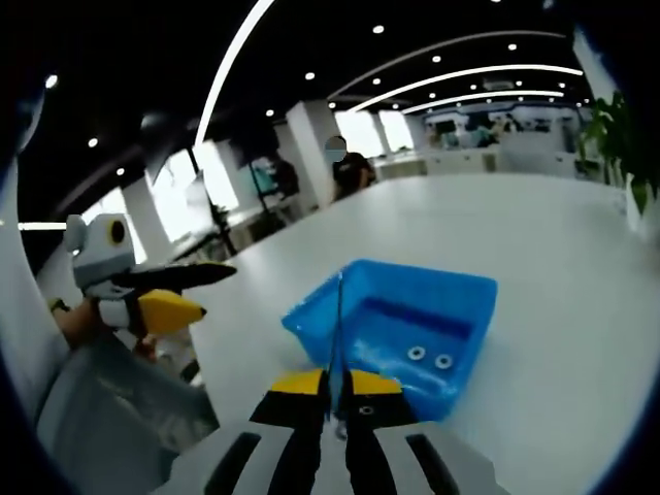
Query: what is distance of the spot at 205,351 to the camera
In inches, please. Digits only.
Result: 10.9
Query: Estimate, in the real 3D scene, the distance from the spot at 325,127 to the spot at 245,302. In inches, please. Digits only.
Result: 154.4
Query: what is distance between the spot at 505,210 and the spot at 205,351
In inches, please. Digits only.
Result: 25.4
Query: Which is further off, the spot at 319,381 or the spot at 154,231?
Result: spot at 154,231
